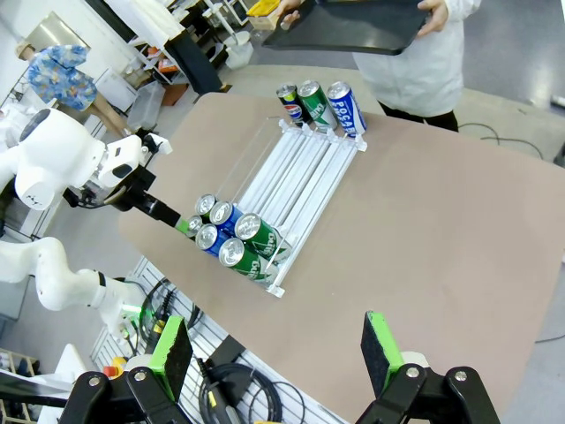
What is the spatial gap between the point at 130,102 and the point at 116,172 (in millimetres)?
3756

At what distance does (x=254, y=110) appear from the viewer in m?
0.930

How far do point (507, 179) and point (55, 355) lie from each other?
3.597m

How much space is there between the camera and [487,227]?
49.4 centimetres

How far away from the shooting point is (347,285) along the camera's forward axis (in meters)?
0.575

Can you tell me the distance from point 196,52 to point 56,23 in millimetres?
2400

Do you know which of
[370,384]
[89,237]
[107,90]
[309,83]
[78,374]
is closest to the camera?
[370,384]

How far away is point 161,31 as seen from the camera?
6.512ft

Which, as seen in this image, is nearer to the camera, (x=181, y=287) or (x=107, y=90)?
(x=181, y=287)

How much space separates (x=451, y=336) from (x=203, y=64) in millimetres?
2626

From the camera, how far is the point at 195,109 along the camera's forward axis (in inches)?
43.71

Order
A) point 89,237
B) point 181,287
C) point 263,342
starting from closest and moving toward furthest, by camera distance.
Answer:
point 263,342
point 181,287
point 89,237

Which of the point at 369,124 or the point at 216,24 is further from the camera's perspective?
the point at 216,24

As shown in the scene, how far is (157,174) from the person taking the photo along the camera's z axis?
3.393ft

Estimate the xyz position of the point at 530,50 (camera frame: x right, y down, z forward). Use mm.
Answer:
(1680, -1151, 1491)

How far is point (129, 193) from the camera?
0.495 meters

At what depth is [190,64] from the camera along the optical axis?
7.684 feet

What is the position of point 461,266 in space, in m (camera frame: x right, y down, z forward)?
(0.306, 0.079, 0.492)

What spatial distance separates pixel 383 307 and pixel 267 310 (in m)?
0.232

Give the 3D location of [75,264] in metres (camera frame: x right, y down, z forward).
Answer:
(-2.128, 0.454, 2.810)

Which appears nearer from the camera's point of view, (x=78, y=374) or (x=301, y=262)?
(x=301, y=262)

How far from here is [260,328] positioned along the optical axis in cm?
61.8

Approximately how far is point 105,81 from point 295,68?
7.817ft
